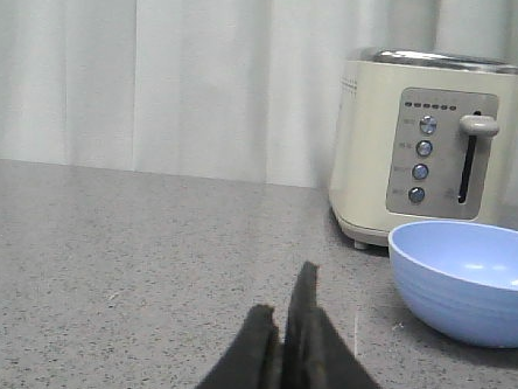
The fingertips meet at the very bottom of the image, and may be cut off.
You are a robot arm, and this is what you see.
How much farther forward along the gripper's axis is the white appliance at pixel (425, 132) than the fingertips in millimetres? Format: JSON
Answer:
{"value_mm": 385}
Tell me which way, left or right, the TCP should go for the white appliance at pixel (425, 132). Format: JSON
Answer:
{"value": "right"}
